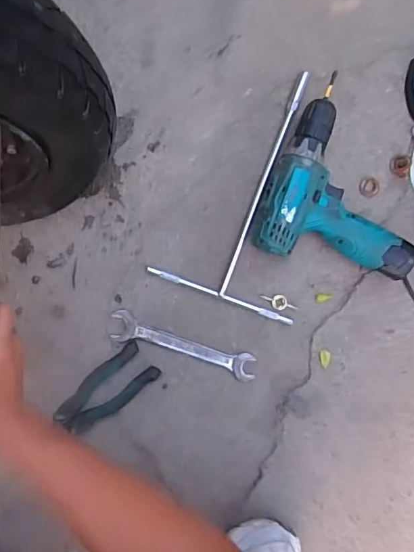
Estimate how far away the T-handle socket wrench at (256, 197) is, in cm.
57.6
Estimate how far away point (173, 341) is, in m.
0.584
